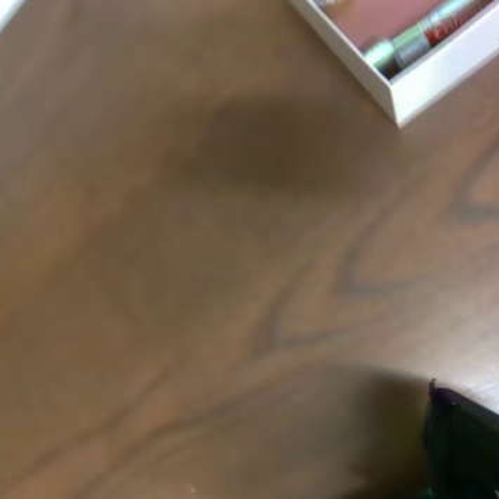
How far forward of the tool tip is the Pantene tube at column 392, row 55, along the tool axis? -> Approx. 35.1 centimetres.
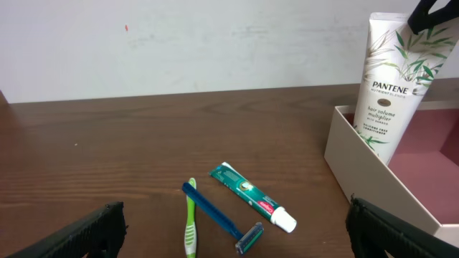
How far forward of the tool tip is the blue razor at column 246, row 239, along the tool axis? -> Approx. 9.9 centimetres.
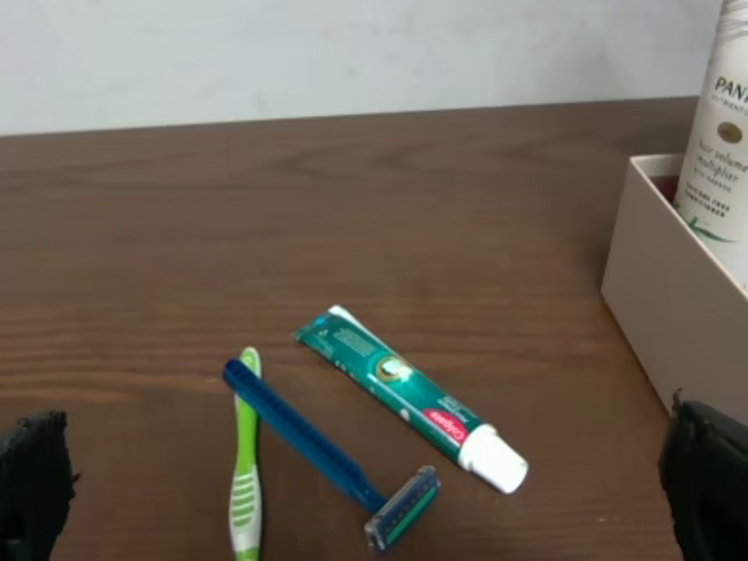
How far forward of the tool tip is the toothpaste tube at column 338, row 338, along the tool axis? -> Approx. 19.7 centimetres.
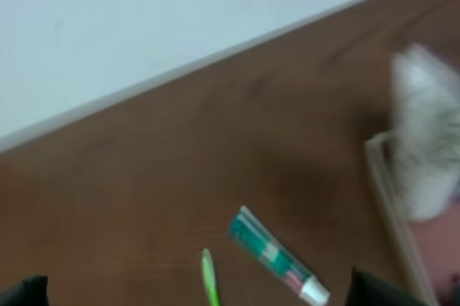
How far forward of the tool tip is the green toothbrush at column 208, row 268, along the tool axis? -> Approx. 27.4 centimetres.
